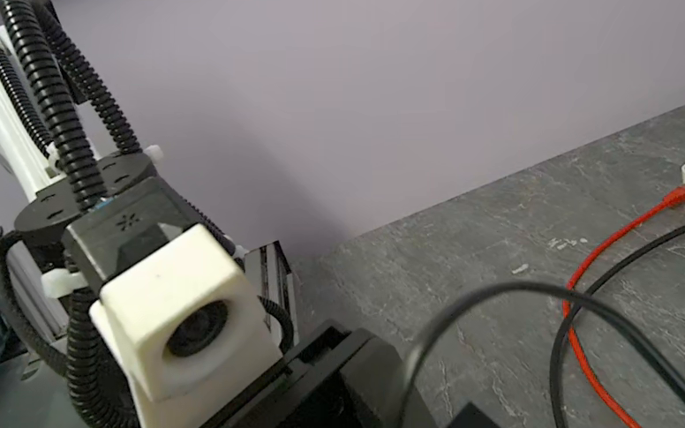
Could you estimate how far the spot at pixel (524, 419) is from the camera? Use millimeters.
446 millimeters

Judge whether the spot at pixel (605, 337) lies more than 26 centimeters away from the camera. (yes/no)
yes

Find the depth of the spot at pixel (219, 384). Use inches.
8.0 inches

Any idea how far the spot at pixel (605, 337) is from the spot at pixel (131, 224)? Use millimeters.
422 millimeters

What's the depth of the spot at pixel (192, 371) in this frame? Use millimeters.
169 millimeters

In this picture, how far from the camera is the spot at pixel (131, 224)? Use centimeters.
16.7 centimeters

